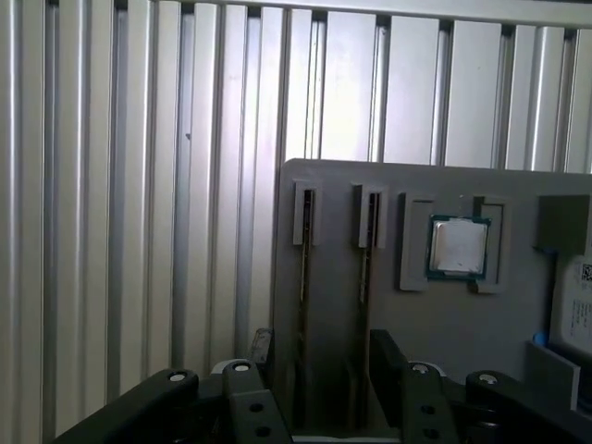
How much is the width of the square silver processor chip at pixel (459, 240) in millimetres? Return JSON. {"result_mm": 32}
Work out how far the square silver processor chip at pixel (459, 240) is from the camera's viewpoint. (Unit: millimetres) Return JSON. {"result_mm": 210}
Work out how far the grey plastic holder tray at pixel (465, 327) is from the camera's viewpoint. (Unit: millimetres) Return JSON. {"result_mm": 226}
